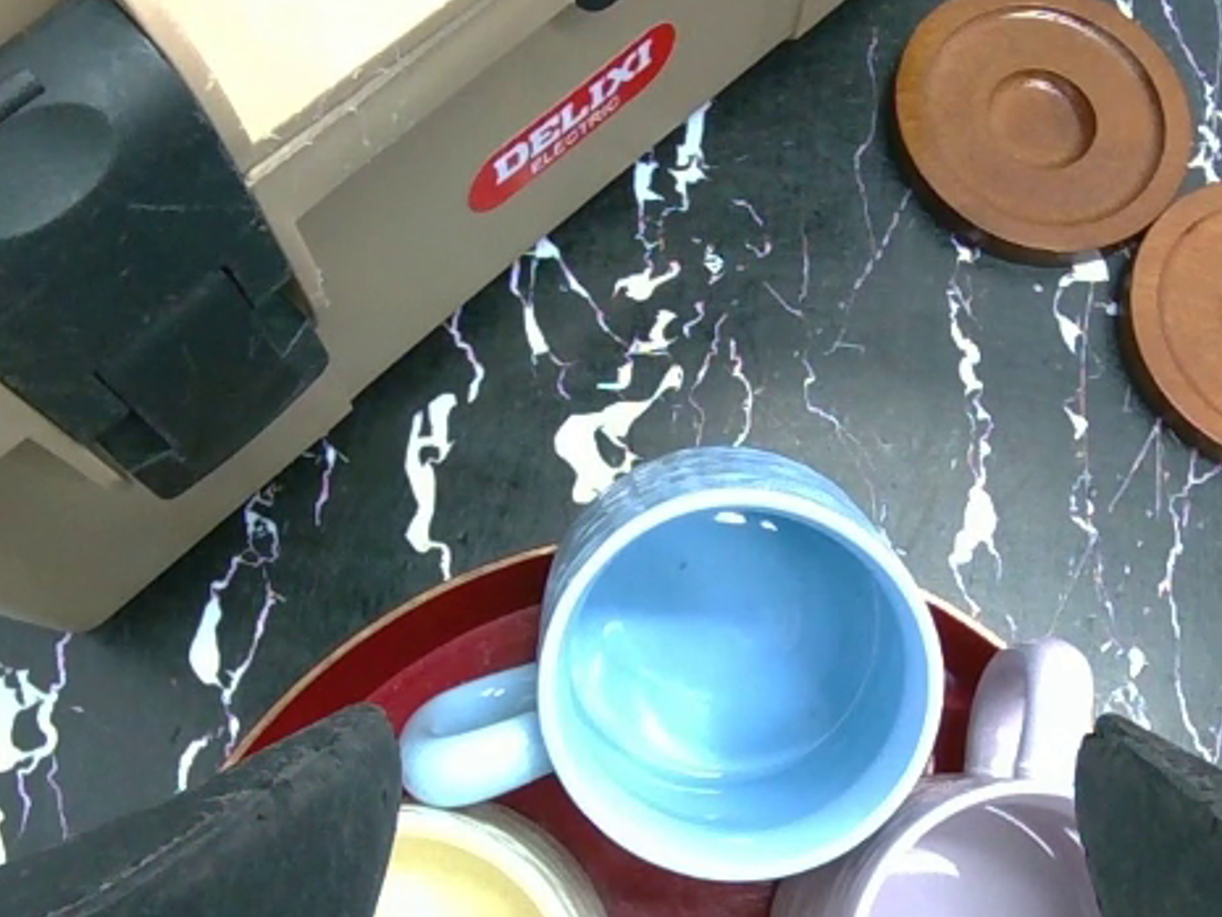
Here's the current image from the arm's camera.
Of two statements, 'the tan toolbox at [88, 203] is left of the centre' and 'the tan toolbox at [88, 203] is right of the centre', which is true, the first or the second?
the first
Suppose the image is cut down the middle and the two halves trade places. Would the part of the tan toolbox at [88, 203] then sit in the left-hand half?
no
